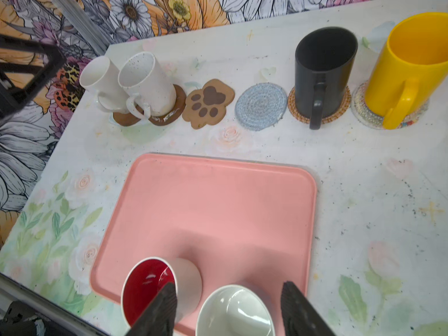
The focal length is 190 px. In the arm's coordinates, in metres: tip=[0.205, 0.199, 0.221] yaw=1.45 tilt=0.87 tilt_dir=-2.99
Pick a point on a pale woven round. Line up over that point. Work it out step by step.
Pale woven round: at (361, 115)
Going straight down, the gripper lands at: (270, 270)
Offset right in the image ≈ 0.170 m
Offset up in the image ≈ 0.224 m
Image right, in the arm's axes = (cos(yaw), sin(yaw)) = (cos(1.45), sin(1.45)) = (0.121, 0.993)
Image up, in the arm's axes = (-sin(yaw), cos(yaw)) = (-0.993, 0.121)
Move = offset right × image right + offset up × image up = 0.170 × (0.121, 0.993) + 0.224 × (-0.993, 0.121) = (-0.202, 0.196) m
New position = tip + move = (0.205, 0.199) + (-0.202, 0.196) = (0.003, 0.395) m
Length of the move = √((-0.202)² + 0.196²) = 0.281 m
Already lined up (within 0.02 m)? 0.281 ≥ 0.02, so no
